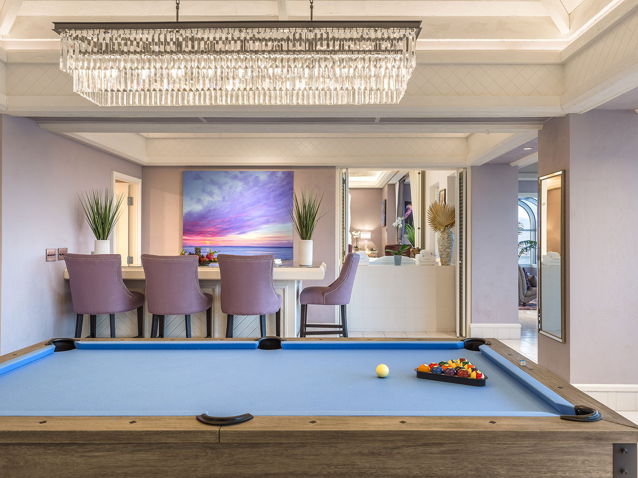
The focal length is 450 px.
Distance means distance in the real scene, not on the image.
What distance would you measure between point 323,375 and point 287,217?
14.7 ft

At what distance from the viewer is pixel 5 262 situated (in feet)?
11.5

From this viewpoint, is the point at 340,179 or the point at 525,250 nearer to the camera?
the point at 340,179

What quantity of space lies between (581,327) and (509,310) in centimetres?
253

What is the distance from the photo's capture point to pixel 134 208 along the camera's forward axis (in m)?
6.07

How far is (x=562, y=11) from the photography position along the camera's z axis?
3198mm

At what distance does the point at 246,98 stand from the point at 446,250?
440 cm

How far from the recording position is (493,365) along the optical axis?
6.54ft

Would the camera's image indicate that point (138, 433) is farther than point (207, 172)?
No

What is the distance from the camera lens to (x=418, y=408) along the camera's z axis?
1.46m

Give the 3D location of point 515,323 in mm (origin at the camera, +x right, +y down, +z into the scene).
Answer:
(2569, 1108, 5878)

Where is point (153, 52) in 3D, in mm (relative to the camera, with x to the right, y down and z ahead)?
(-856, -965, 2327)

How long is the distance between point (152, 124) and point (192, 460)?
10.9 feet

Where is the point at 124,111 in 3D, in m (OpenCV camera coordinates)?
(-1.52, -1.00, 3.50)

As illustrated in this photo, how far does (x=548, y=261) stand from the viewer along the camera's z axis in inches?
149

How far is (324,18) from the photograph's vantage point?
345cm

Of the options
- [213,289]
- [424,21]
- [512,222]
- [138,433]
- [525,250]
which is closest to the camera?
[138,433]

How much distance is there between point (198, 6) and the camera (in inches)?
132

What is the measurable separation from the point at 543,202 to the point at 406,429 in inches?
129

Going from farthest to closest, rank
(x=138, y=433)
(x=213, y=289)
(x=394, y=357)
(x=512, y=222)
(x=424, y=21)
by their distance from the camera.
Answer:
(x=512, y=222)
(x=213, y=289)
(x=424, y=21)
(x=394, y=357)
(x=138, y=433)

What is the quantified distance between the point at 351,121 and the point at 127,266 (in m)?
2.74

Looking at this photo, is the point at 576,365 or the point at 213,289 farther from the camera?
the point at 213,289

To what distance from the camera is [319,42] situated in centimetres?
234
